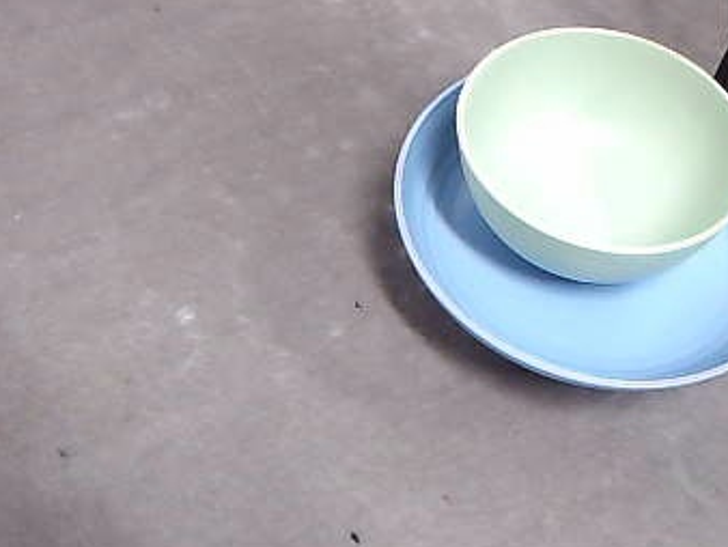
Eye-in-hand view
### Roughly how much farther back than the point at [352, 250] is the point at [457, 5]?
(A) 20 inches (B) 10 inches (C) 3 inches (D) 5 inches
(D) 5 inches

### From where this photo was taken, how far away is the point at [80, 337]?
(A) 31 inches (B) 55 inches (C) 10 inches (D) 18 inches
(D) 18 inches

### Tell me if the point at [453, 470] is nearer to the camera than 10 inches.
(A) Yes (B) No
(B) No

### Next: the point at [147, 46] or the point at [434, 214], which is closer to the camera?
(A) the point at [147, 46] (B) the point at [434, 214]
(B) the point at [434, 214]

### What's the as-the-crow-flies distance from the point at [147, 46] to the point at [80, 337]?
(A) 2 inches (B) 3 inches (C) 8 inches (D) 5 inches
(C) 8 inches

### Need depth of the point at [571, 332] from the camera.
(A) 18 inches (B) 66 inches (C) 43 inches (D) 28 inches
(A) 18 inches

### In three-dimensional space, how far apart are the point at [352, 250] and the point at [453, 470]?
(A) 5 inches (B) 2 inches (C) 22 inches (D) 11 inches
(A) 5 inches

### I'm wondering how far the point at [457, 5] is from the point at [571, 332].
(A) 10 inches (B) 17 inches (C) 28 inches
(A) 10 inches

